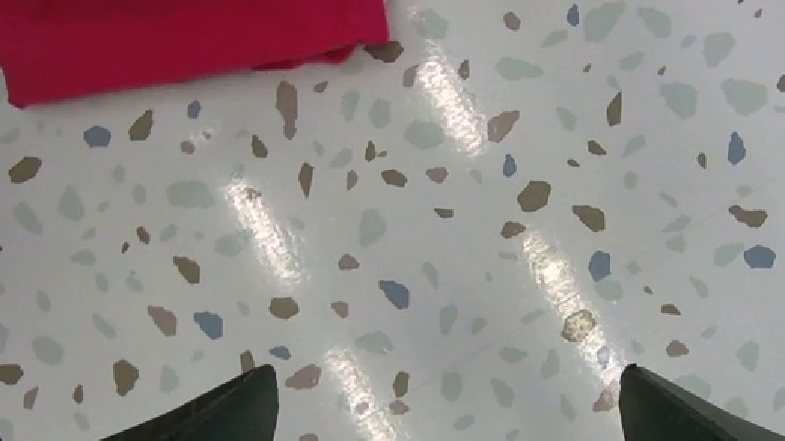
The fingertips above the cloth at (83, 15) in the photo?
no
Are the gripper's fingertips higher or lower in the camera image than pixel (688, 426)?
higher
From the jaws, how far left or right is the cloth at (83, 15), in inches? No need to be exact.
left 8 in
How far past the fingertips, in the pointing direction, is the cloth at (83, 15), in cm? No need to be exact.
approximately 24 cm
